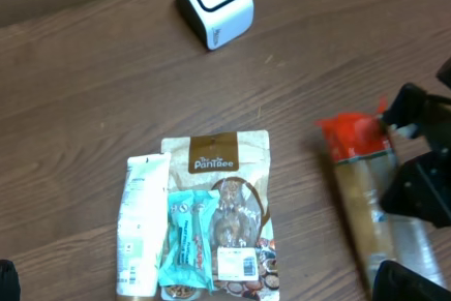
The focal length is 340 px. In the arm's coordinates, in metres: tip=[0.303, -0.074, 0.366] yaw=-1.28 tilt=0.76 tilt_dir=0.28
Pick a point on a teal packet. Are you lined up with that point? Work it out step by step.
Teal packet: at (185, 270)
Spot straight below the gripper: (184, 270)
Error right in the picture ≈ 0.001 m
Error up in the picture ≈ 0.001 m
Picture right, in the arm's axes = (cos(yaw), sin(yaw)) = (cos(-1.28), sin(-1.28)) = (0.287, -0.958)
Picture up, in the arm's axes = (-sin(yaw), cos(yaw)) = (0.958, 0.287)
Move = error right · picture right + error up · picture up = 0.001 · (0.287, -0.958) + 0.001 · (0.958, 0.287) = (0.001, -0.001) m
New position = tip + move = (0.303, -0.074) + (0.001, -0.001) = (0.304, -0.075) m
Distance to move = √(0.001² + (-0.001)²) = 0.001 m
Lined up (within 0.02 m)? 0.001 < 0.02, so yes
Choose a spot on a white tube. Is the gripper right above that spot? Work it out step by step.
White tube: at (142, 216)
Spot straight below the gripper: (184, 270)
Error right in the picture ≈ -0.057 m
Error up in the picture ≈ 0.067 m
Picture right, in the arm's axes = (cos(yaw), sin(yaw)) = (cos(-1.28), sin(-1.28)) = (0.287, -0.958)
Picture up, in the arm's axes = (-sin(yaw), cos(yaw)) = (0.958, 0.287)
Move = error right · picture right + error up · picture up = -0.057 · (0.287, -0.958) + 0.067 · (0.958, 0.287) = (0.048, 0.074) m
New position = tip + move = (0.303, -0.074) + (0.048, 0.074) = (0.351, 0.000) m
Distance to move = √(0.048² + 0.074²) = 0.088 m
Lined up (within 0.02 m)? 0.088 ≥ 0.02, so no
